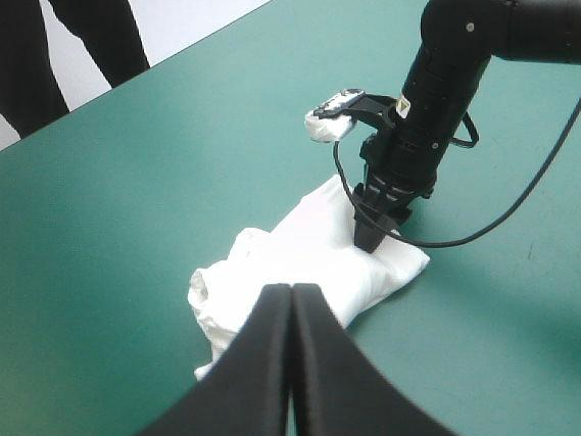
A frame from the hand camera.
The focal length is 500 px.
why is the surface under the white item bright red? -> it's not red, it's green
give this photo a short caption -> black gripper at a crumpled white item
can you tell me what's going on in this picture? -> a black robotic gripper with a cable hanging from it is reaching down to a crumpled white item on a green surface, with a dark pointed shape sticking up at the bottom edge.
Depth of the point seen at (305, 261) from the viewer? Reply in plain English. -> 501 mm, roughly.
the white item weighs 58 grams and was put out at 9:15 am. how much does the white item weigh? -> 58 grams
